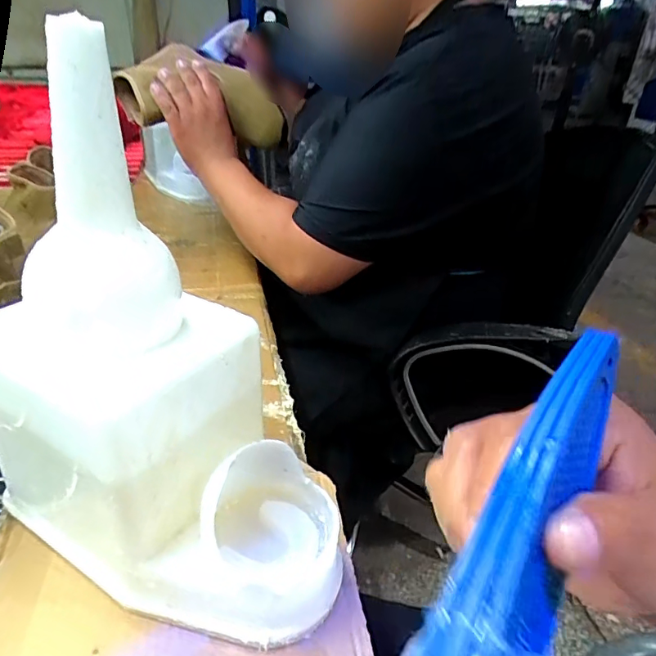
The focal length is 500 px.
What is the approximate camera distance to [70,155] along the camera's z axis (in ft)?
0.86

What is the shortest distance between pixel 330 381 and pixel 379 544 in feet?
1.96

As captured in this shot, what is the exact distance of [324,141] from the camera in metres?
0.68

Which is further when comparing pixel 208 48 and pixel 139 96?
pixel 208 48

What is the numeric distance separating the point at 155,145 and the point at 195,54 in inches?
13.83

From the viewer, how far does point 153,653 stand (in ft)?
0.98

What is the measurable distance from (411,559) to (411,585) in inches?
2.37

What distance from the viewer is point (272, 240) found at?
636 millimetres

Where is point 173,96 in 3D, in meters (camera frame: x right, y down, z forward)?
(-0.215, -0.323, 0.698)

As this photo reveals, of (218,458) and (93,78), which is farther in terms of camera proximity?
(218,458)

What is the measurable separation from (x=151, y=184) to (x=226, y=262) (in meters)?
0.44

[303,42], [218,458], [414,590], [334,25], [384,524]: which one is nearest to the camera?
[218,458]

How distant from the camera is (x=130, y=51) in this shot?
3.529ft

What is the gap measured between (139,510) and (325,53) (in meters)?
0.58

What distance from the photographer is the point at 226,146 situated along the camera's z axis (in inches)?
27.75

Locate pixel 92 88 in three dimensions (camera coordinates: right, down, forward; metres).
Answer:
(-0.116, -0.118, 0.246)

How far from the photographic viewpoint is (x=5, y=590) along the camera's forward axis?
12.84 inches

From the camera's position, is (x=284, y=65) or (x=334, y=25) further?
(x=284, y=65)

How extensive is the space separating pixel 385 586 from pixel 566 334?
0.68 m

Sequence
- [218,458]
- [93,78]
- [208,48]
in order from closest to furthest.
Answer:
[93,78] → [218,458] → [208,48]

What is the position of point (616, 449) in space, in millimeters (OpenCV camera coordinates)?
(101, 43, 175)

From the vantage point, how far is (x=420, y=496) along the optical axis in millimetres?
1211

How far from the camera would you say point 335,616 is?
0.32 m
